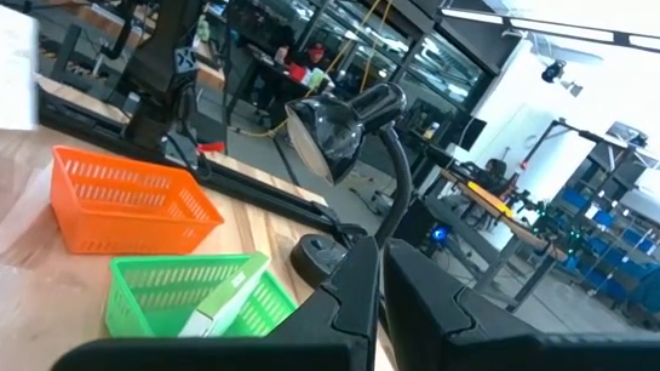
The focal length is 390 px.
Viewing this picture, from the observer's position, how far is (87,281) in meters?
0.357

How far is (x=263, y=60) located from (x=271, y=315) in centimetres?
346.0

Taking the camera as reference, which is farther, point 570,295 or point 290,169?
point 570,295

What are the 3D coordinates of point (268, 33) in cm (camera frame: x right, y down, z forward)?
(-57.3, -142.4, 373.3)

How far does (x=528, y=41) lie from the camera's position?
432.4cm

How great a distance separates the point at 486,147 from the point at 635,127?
4.819 feet

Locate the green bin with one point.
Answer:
(196,295)

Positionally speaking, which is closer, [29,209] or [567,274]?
[29,209]

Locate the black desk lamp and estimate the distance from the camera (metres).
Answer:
(346, 125), 0.526 metres

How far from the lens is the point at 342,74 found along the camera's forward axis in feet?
13.388

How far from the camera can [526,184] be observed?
12.415ft

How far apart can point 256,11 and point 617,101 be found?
3.684 metres

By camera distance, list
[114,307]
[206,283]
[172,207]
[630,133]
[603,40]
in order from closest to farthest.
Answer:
1. [114,307]
2. [206,283]
3. [172,207]
4. [603,40]
5. [630,133]

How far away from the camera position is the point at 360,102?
0.536 meters

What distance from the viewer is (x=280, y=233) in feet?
2.124

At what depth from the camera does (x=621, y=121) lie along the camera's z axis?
3823mm

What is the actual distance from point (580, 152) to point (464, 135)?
1087 millimetres

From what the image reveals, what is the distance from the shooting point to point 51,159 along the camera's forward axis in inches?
19.23

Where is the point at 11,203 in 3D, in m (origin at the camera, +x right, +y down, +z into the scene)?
(-0.307, 0.017, 0.392)
